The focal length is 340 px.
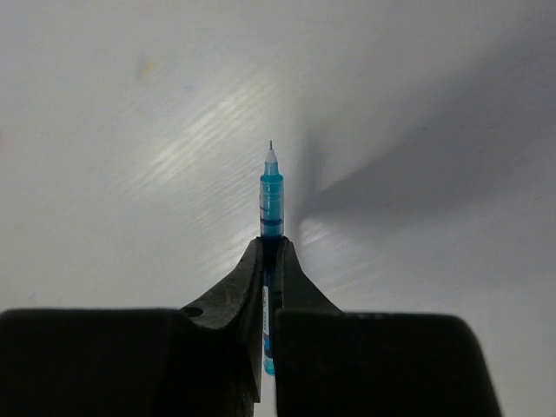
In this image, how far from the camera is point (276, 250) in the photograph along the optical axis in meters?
0.135

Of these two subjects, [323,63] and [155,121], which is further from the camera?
[155,121]

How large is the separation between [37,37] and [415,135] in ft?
0.571

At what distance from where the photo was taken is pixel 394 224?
0.514 feet

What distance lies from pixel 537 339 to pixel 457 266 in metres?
0.057

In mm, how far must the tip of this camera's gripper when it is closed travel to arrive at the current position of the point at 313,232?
26

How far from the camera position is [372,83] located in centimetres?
13.5

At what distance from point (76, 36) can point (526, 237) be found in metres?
0.218

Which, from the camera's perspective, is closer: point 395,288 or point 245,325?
point 245,325

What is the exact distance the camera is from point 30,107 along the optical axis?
17.0 centimetres

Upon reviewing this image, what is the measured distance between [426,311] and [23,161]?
0.228 m

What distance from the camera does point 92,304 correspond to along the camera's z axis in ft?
0.717

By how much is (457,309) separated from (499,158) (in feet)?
0.252

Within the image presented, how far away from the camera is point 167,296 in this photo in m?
0.203

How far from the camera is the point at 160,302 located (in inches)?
8.10

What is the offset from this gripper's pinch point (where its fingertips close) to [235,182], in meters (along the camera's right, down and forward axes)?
(-0.018, -0.030, 0.015)

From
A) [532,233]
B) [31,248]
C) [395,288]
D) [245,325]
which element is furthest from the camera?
[31,248]

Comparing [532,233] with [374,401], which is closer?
[374,401]

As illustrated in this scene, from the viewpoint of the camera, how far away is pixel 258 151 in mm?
155

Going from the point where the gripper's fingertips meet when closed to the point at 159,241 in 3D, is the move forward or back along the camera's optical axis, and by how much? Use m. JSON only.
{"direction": "forward", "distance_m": 0.038}

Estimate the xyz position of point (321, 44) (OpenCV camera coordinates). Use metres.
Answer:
(0.014, -0.064, 0.133)

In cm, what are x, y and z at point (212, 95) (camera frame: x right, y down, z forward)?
(-3.2, -4.9, 14.9)

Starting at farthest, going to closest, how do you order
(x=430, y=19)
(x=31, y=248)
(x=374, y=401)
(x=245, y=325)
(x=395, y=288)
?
(x=31, y=248), (x=395, y=288), (x=430, y=19), (x=245, y=325), (x=374, y=401)

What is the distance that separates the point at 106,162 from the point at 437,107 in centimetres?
15.8

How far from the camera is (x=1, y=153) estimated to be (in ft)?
0.605

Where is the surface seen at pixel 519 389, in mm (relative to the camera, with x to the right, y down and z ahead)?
(125, 97, 179)

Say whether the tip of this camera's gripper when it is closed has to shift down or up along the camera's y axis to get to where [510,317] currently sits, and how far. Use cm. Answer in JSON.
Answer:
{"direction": "down", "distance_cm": 3.5}
